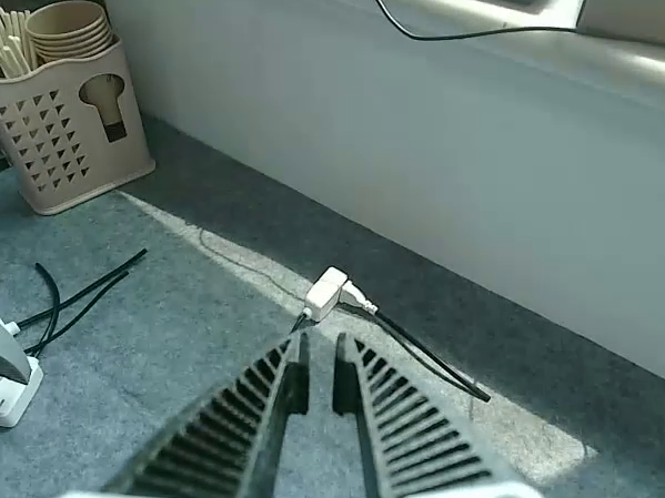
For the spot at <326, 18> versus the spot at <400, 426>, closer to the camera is the spot at <400, 426>.
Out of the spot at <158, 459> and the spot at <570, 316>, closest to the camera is the spot at <158, 459>.
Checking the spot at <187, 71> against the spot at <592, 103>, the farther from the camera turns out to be the spot at <187, 71>.
